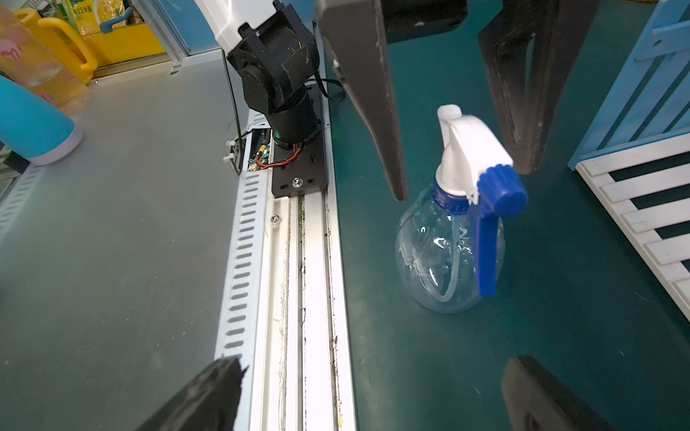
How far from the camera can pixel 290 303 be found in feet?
1.006

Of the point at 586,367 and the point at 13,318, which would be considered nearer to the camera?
the point at 586,367

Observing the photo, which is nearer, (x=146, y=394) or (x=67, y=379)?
(x=146, y=394)

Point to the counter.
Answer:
[539,350]

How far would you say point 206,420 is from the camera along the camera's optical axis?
80mm

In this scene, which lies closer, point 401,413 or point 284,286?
point 401,413

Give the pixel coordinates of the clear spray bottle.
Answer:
(443,258)

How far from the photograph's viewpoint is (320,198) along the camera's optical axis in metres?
0.373

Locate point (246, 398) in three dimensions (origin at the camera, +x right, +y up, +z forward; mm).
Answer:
(-85, -150, 268)

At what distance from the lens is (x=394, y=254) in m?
0.311

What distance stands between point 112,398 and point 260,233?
0.195 meters

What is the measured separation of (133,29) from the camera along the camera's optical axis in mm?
650

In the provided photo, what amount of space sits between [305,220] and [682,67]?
14.56 inches

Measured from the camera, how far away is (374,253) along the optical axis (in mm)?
317

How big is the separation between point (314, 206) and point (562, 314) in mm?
273

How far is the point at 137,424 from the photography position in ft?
0.909

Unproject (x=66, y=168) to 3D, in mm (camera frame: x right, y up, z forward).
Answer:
(-453, 71, 518)

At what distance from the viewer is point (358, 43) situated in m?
0.112

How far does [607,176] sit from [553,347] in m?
0.181
